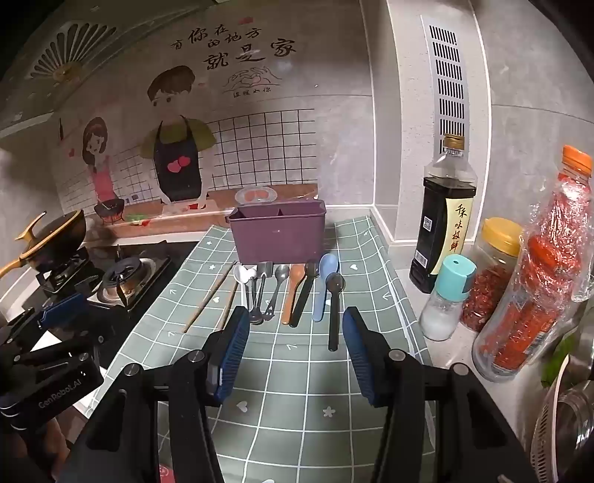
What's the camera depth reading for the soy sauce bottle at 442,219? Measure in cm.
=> Approx. 28.3 cm.
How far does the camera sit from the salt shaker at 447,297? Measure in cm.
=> Approx. 23.3 cm.
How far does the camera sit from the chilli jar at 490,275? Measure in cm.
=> Approx. 22.9 cm.
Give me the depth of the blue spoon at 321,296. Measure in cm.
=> Approx. 37.8 cm.
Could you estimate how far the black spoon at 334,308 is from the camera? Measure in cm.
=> Approx. 34.6 cm.
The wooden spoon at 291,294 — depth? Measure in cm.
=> Approx. 38.3 cm.
